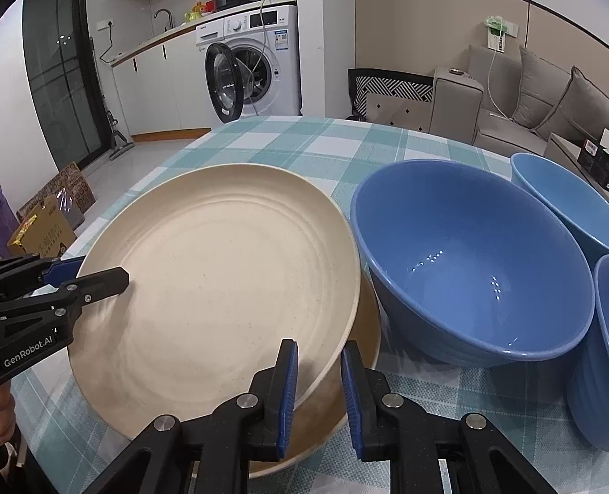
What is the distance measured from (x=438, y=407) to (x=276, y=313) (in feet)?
0.395

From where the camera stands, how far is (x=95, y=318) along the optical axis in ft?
0.487

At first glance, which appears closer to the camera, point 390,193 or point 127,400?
point 127,400

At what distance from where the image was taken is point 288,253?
17.5 centimetres

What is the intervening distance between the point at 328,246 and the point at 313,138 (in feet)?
1.147

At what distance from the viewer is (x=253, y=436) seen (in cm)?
6.1

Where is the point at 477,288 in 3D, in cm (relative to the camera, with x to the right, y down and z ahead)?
(13.8, 2.9, 18.7)

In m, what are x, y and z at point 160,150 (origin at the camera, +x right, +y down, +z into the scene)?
(-1.103, -0.775, 1.821)

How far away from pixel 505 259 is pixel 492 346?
0.136 meters

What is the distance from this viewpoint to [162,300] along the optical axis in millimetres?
165

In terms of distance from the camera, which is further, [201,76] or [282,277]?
[201,76]

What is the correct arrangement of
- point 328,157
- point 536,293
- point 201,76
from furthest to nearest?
1. point 201,76
2. point 328,157
3. point 536,293

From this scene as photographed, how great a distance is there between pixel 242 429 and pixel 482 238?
0.221 metres

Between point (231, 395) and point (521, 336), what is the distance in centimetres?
18.5

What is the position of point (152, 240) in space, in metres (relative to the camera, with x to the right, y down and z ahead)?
(-0.120, -0.008, 0.194)

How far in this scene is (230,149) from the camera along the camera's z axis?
449 millimetres

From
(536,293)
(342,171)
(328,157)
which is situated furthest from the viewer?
(328,157)

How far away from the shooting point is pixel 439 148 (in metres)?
0.421

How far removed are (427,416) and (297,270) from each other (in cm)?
11.8

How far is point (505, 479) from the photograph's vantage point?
0.112 ft

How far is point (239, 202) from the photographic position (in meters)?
0.204

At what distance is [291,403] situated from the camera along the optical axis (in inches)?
3.08

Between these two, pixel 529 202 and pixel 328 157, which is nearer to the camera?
pixel 529 202
